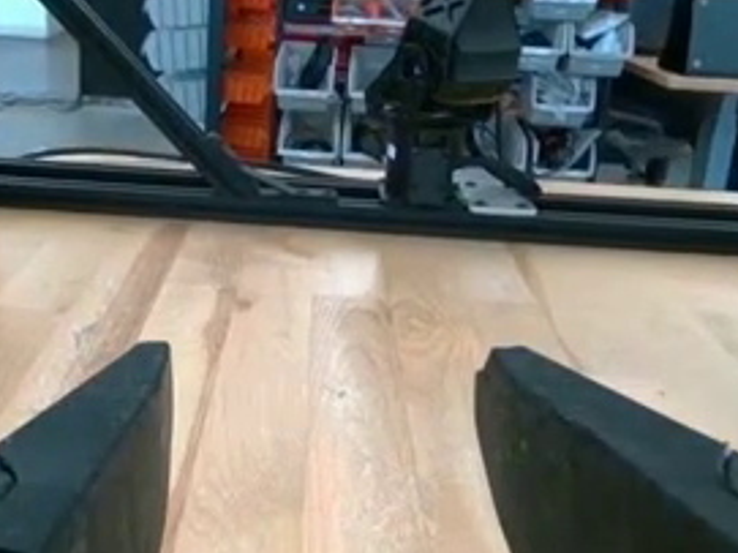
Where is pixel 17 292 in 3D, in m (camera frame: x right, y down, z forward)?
(-0.211, 0.010, 0.511)

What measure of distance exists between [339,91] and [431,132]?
1.671 metres

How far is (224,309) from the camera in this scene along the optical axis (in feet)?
1.712

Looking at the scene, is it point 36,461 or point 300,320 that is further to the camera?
point 300,320

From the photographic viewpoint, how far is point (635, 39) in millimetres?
2124

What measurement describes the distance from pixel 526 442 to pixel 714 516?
28 millimetres

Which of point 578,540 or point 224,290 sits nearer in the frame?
point 578,540

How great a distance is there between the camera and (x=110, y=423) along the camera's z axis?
0.262 feet

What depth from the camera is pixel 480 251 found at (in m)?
0.653

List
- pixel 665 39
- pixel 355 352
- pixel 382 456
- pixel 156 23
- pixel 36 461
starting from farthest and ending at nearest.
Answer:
pixel 156 23 > pixel 665 39 > pixel 355 352 > pixel 382 456 > pixel 36 461

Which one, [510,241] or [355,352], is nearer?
[355,352]

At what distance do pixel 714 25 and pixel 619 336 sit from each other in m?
1.675

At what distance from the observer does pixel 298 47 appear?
2391mm

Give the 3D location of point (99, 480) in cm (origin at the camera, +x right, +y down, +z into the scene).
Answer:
(-2.2, 1.7, 7.0)

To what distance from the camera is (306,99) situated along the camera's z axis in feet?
7.568

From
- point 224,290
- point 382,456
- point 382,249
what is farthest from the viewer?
point 382,249

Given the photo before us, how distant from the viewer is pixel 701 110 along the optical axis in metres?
2.238

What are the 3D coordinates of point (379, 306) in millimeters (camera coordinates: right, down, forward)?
(5, 18, 549)

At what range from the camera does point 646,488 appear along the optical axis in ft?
0.247

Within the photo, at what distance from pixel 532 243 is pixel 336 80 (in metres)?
1.720

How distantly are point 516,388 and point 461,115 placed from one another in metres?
0.584

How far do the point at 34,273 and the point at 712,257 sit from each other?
0.479 m

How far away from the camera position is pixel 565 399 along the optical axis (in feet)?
0.304
